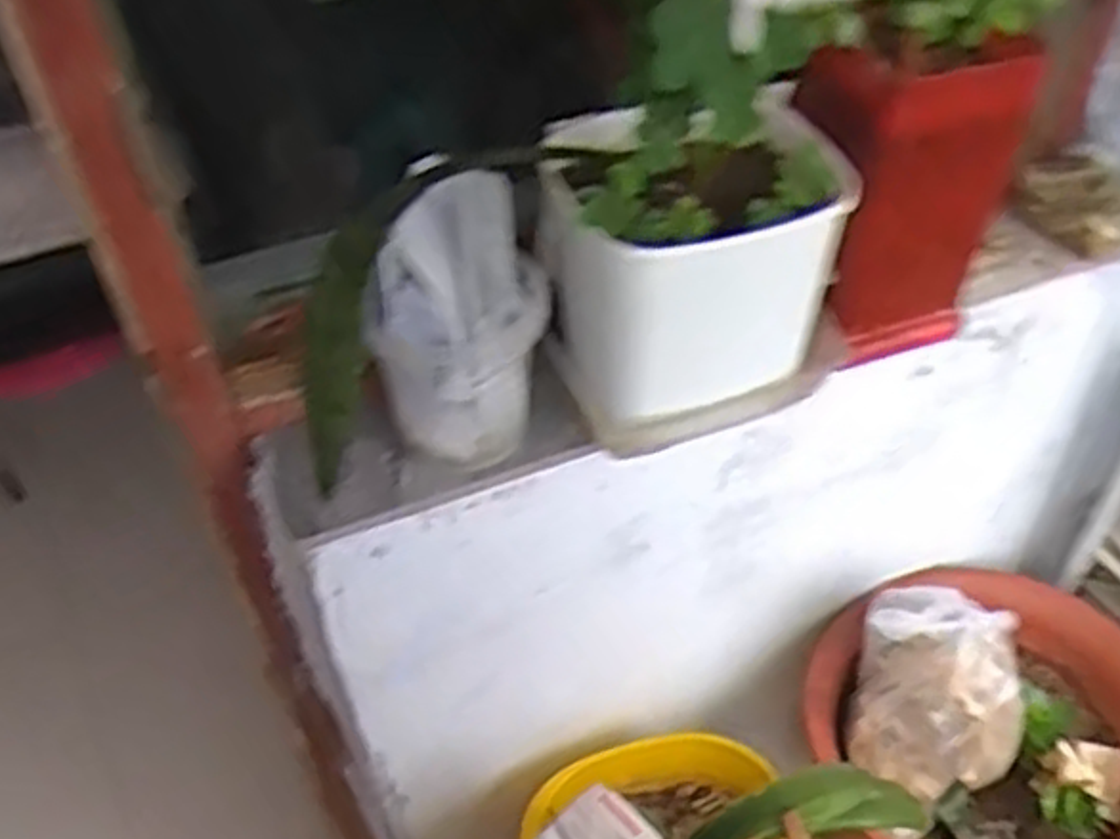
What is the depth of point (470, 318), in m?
0.643
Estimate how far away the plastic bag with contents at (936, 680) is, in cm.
96.5
